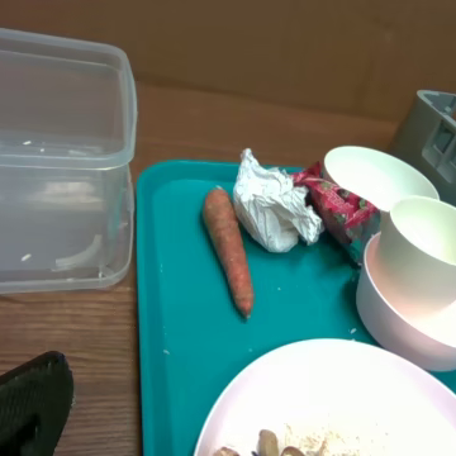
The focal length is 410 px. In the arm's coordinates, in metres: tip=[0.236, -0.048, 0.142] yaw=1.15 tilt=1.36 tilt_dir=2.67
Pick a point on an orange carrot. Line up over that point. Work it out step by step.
Orange carrot: at (228, 248)
Going straight down, the gripper lands: below the image
Gap right in the image: about 0.002 m
Gap up in the image: about 0.187 m
Image right, in the arm's axes = (cos(yaw), sin(yaw)) = (cos(1.15), sin(1.15)) = (0.408, 0.913)
Image up, in the arm's axes = (-sin(yaw), cos(yaw)) = (-0.913, 0.408)
Move = gap right * image right + gap up * image up = 0.002 * (0.408, 0.913) + 0.187 * (-0.913, 0.408) = (-0.170, 0.078) m
New position = tip + move = (0.236, -0.048) + (-0.170, 0.078) = (0.066, 0.030) m
Distance to move = sqrt((-0.170)^2 + 0.078^2) = 0.187 m
Lined up before moving (within 0.02 m)? 0.187 >= 0.02, so no
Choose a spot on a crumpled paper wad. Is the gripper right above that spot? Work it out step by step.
Crumpled paper wad: at (275, 202)
Going straight down, the gripper lands: below the image
Gap right in the image: about 0.030 m
Gap up in the image: about 0.216 m
Image right, in the arm's axes = (cos(yaw), sin(yaw)) = (cos(1.15), sin(1.15)) = (0.408, 0.913)
Image up, in the arm's axes = (-sin(yaw), cos(yaw)) = (-0.913, 0.408)
Move = gap right * image right + gap up * image up = 0.030 * (0.408, 0.913) + 0.216 * (-0.913, 0.408) = (-0.185, 0.116) m
New position = tip + move = (0.236, -0.048) + (-0.185, 0.116) = (0.051, 0.068) m
Distance to move = sqrt((-0.185)^2 + 0.116^2) = 0.218 m
Lined up (within 0.02 m)? 0.218 >= 0.02, so no
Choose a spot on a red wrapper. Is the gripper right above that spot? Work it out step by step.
Red wrapper: at (335, 202)
Going straight down, the gripper lands: below the image
Gap right in the image: about 0.082 m
Gap up in the image: about 0.235 m
Image right, in the arm's axes = (cos(yaw), sin(yaw)) = (cos(1.15), sin(1.15)) = (0.408, 0.913)
Image up, in the arm's axes = (-sin(yaw), cos(yaw)) = (-0.913, 0.408)
Move = gap right * image right + gap up * image up = 0.082 * (0.408, 0.913) + 0.235 * (-0.913, 0.408) = (-0.181, 0.171) m
New position = tip + move = (0.236, -0.048) + (-0.181, 0.171) = (0.055, 0.123) m
Distance to move = sqrt((-0.181)^2 + 0.171^2) = 0.249 m
Lined up (within 0.02 m)? 0.249 >= 0.02, so no
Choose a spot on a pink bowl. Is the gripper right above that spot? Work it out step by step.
Pink bowl: at (440, 322)
Going straight down, the gripper lands: below the image
Gap right in the image: about 0.171 m
Gap up in the image: about 0.150 m
Image right, in the arm's axes = (cos(yaw), sin(yaw)) = (cos(1.15), sin(1.15)) = (0.408, 0.913)
Image up, in the arm's axes = (-sin(yaw), cos(yaw)) = (-0.913, 0.408)
Move = gap right * image right + gap up * image up = 0.171 * (0.408, 0.913) + 0.150 * (-0.913, 0.408) = (-0.067, 0.217) m
New position = tip + move = (0.236, -0.048) + (-0.067, 0.217) = (0.169, 0.169) m
Distance to move = sqrt((-0.067)^2 + 0.217^2) = 0.227 m
Lined up (within 0.02 m)? 0.227 >= 0.02, so no
